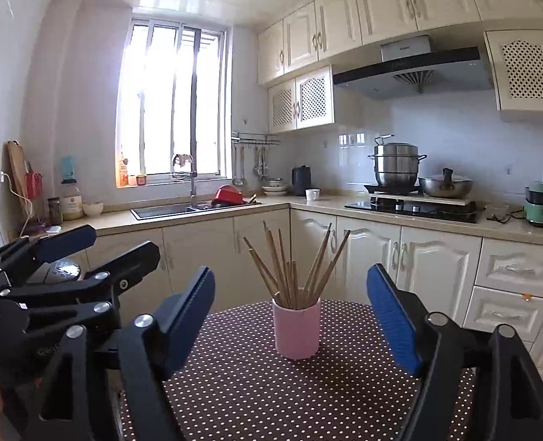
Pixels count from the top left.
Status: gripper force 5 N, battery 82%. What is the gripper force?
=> 5 N
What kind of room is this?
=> A kitchen
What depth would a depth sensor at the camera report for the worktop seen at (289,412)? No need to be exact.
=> 29cm
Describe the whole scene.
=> Two dark gripper arms with blue pads reach in over a dark, white-dotted surface, where a pink cup holds several thin sticks. Behind it, a counter with cream cabinets runs around the corner of a kitchen, with a sink under a bright window. On the right, a pot and a pan sit on the stove below a dark range hood.
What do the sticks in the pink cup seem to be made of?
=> They seem to be made of wood.
